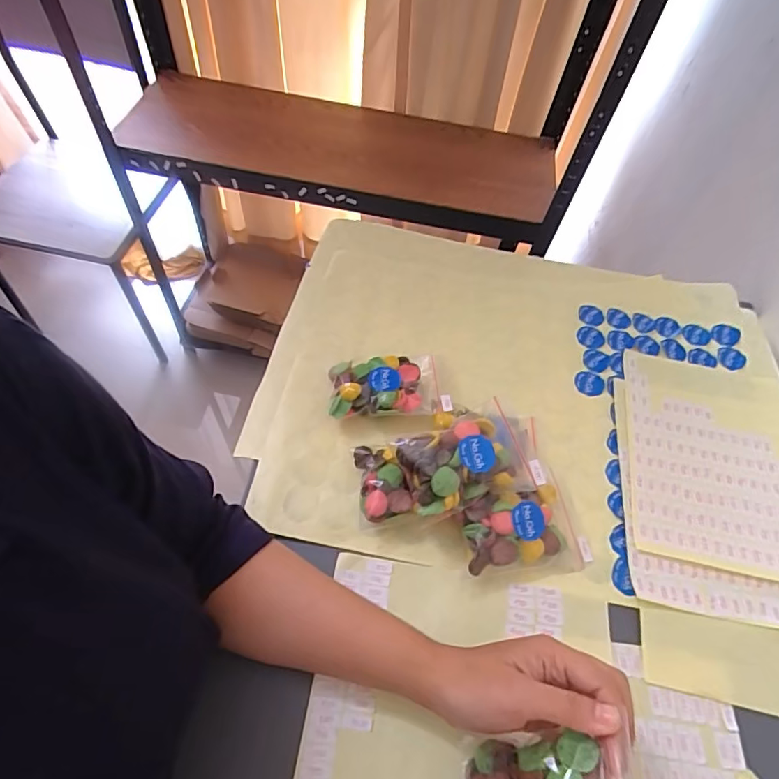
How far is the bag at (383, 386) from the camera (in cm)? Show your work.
Edges: (330, 402), (450, 397)
Actual size ~ 10.9 cm
Apparent size = sqrt((450 - 330)**2 + (402 - 397)**2) = 120 px
Focal length ~ 490 px
Depth = focal length * actual size / apparent size = 490 * 10.9 / 120 = 44.5 cm
